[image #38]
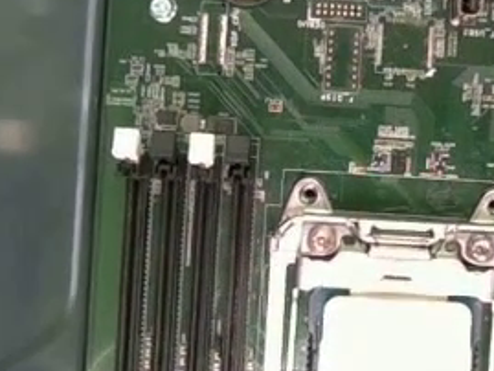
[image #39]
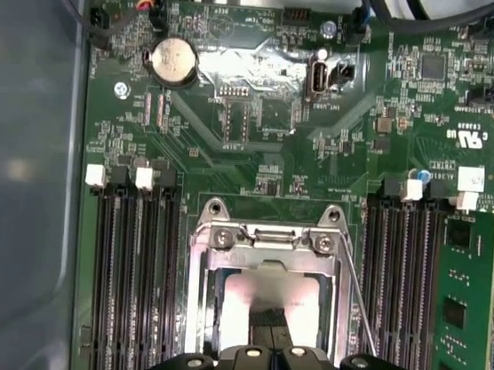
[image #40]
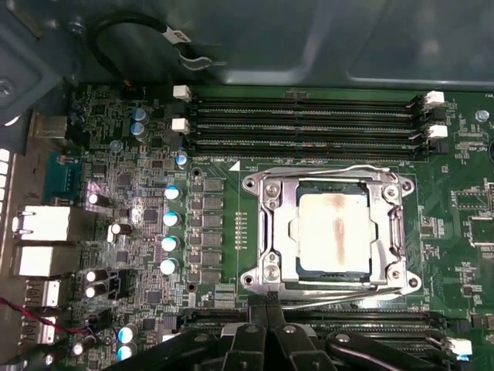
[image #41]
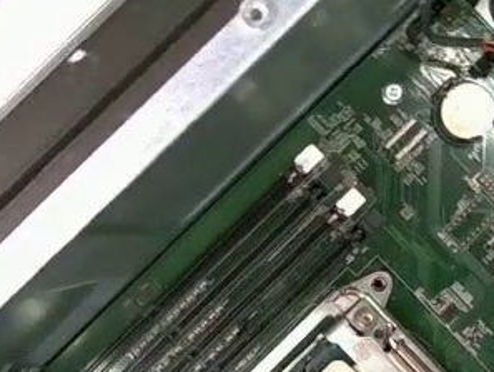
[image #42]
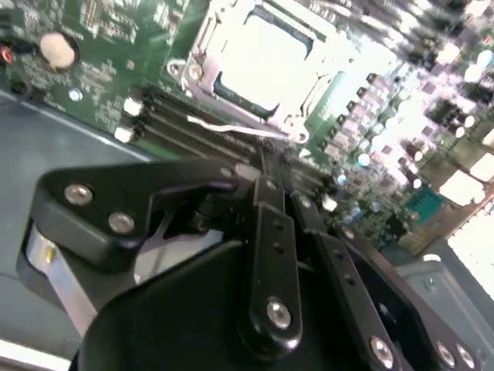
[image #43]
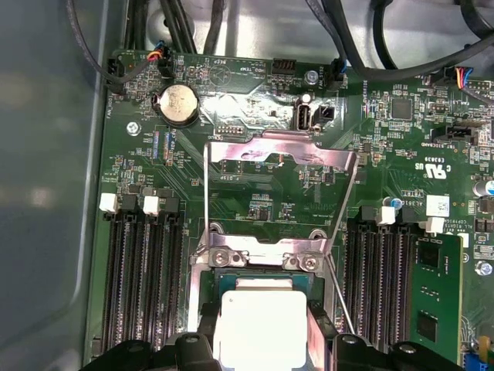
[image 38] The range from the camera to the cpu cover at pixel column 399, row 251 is 21 cm.
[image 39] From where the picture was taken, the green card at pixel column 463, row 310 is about 15 cm away.
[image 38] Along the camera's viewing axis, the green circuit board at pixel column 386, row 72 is 21 cm out.
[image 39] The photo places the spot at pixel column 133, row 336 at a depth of 16 cm.
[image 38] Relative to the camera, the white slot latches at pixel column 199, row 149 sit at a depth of 20 cm.
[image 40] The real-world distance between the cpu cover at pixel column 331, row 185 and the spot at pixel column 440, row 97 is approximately 8 cm.
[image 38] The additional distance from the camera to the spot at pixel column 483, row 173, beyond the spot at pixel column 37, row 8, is 3 cm.
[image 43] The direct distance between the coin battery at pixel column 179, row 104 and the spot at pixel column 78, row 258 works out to 9 cm.
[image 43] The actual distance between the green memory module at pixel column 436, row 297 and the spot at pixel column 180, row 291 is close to 12 cm.
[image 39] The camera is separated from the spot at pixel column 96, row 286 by 16 cm.
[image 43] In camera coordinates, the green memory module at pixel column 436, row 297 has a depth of 14 cm.
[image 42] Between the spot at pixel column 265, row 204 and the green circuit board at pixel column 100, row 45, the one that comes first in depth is the spot at pixel column 265, row 204.
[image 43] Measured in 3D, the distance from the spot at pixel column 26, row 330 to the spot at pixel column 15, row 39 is 10 cm.
